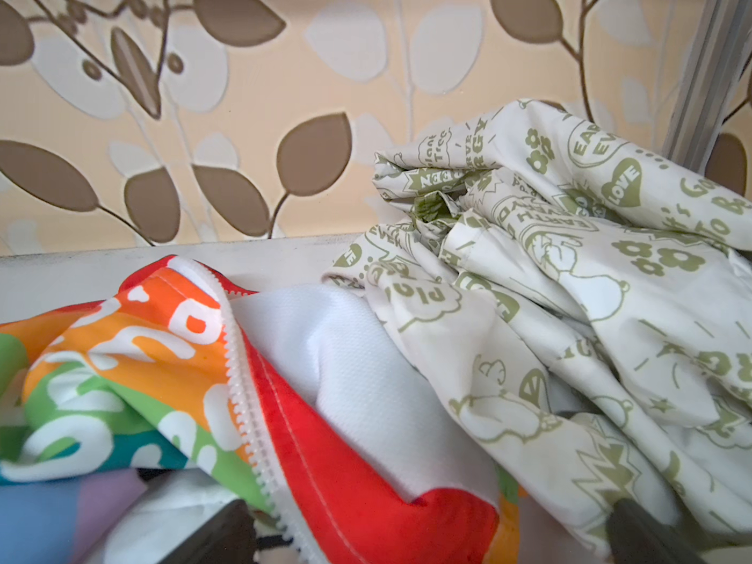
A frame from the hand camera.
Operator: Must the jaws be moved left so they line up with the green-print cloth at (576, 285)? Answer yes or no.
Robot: No.
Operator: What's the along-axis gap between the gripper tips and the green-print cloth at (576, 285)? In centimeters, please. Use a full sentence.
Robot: Measured along the approach axis, the fingertips are short of the green-print cloth at (576, 285) by 8.0 cm.
